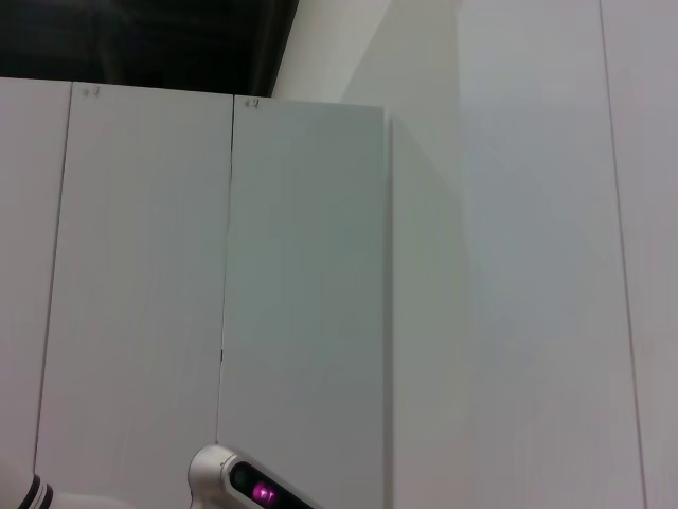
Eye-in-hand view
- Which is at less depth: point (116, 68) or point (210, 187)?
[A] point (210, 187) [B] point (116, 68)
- [A]
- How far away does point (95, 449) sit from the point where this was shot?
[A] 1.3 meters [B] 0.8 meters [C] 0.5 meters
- [A]
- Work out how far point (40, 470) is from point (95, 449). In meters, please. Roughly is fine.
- 0.1 meters
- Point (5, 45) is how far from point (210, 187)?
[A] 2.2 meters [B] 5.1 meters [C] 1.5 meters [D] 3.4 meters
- [D]
